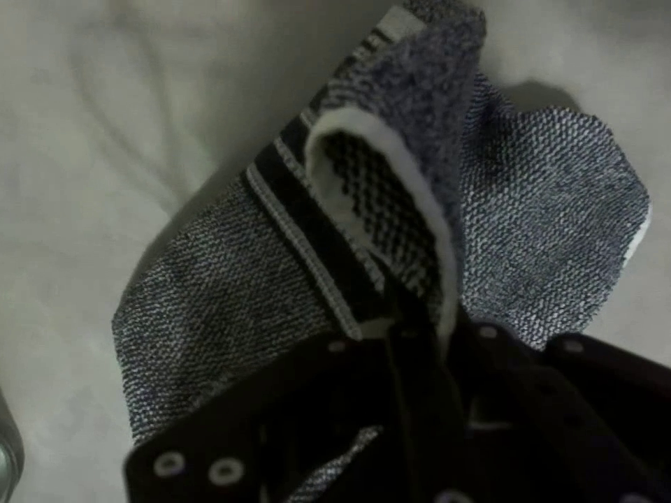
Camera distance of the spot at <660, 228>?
32.2 centimeters
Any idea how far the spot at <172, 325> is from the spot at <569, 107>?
25.6 centimeters
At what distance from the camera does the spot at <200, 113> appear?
29.4 centimeters
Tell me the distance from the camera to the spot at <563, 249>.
27.4 centimeters
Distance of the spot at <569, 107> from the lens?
30.1 centimeters
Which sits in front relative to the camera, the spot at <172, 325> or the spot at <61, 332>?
the spot at <172, 325>
